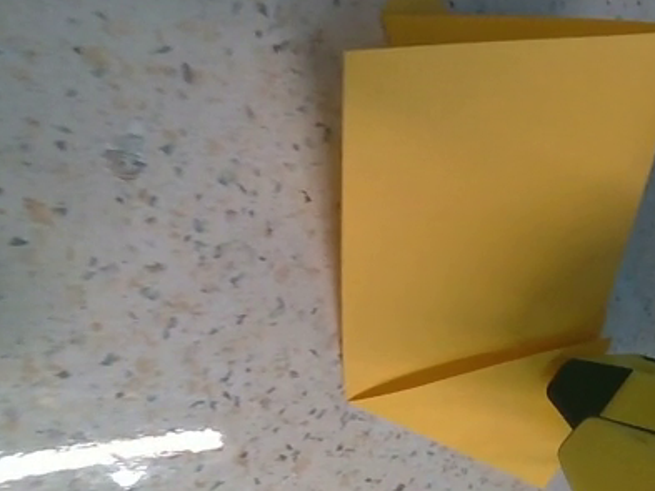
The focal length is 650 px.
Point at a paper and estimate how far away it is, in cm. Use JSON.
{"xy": [502, 135], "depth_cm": 15.6}
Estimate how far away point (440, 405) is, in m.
0.201
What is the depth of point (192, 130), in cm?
12.8
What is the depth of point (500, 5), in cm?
17.9
